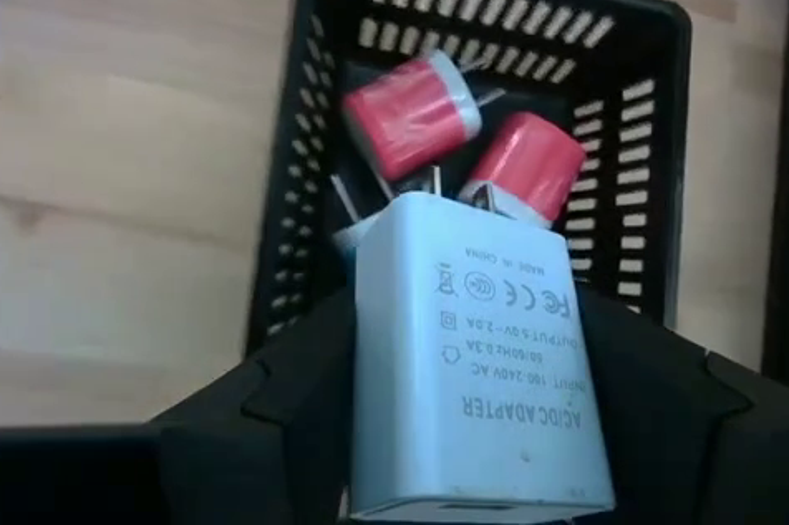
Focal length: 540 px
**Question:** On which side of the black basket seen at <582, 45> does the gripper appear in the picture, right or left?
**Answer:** Left.

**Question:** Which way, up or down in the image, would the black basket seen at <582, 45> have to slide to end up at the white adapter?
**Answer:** Down.

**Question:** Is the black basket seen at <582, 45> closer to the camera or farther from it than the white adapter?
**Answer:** Farther.

